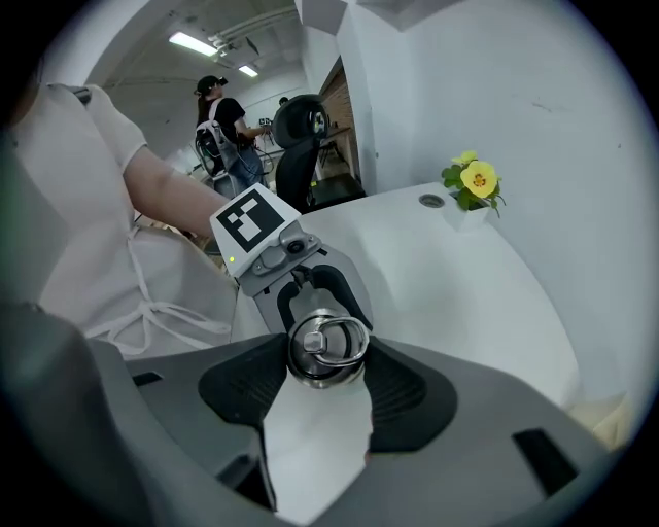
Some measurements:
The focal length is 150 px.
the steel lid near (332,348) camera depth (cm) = 8.8
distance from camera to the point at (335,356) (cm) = 8.5
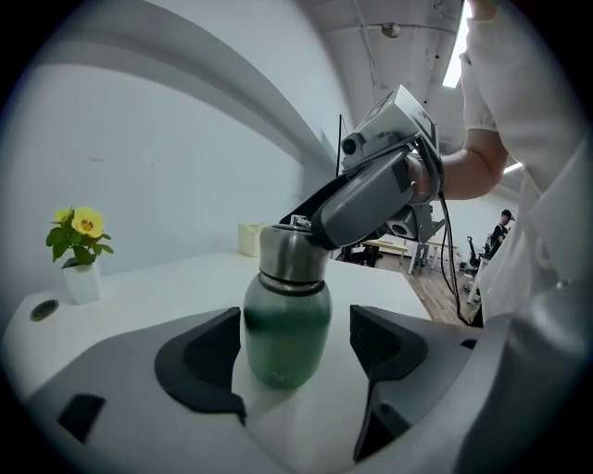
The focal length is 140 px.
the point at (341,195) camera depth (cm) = 7.7
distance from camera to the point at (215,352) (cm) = 6.8
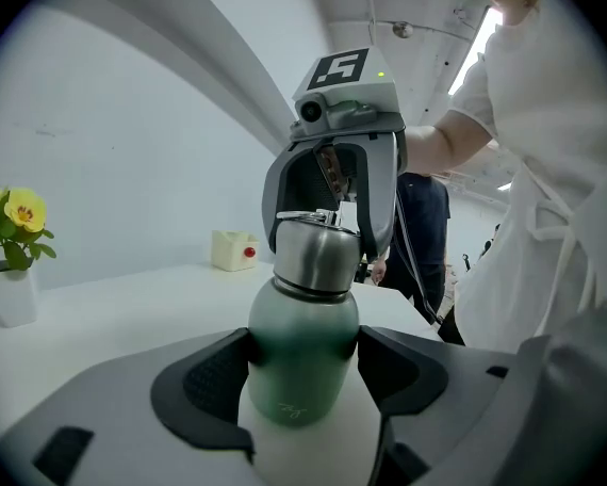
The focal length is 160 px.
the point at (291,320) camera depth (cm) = 9.2
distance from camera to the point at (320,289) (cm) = 9.5
